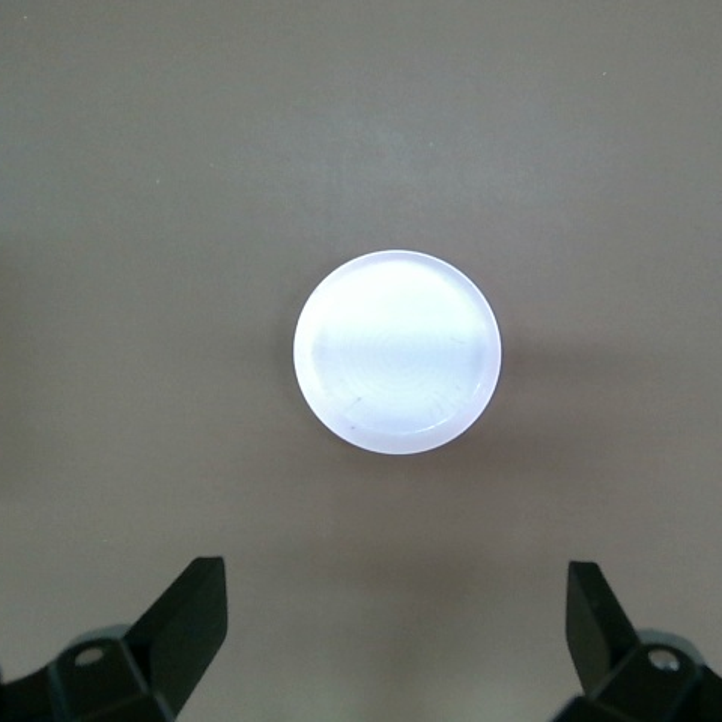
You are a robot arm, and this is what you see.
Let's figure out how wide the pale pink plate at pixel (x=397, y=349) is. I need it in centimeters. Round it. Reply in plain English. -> 18 cm
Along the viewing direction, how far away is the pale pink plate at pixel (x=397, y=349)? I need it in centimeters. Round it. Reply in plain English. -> It's about 53 cm away.
